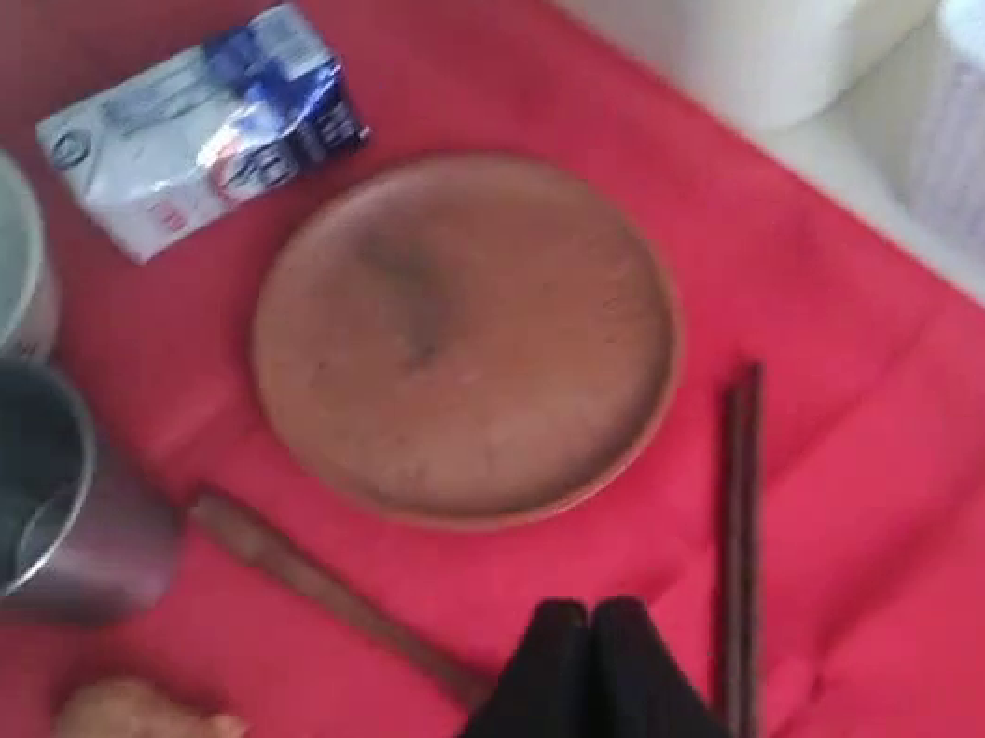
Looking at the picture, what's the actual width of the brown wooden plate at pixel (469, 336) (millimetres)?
144 millimetres
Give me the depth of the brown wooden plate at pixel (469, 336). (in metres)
0.326 metres
